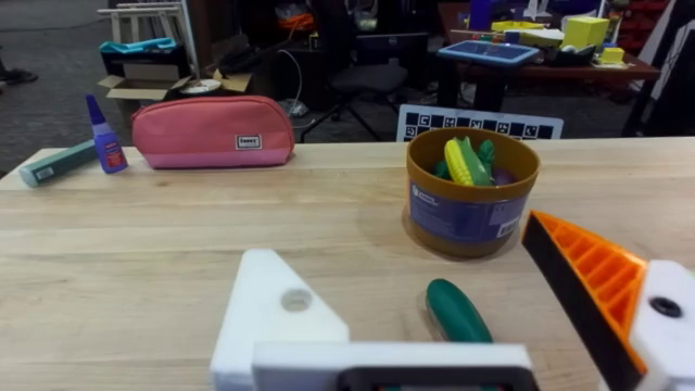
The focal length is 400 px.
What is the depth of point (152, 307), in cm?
38.0
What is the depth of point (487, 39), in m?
1.759
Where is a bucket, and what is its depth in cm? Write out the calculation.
Location: (464, 216)
Edge pixels: (408, 192), (529, 192)
Apparent span = 529 − 408 = 121 px
True span ≈ 11.9 cm
Depth = focal length × true span / apparent span = 400 × 11.9 / 121 = 39.3 cm
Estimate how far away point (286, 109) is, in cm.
328.7
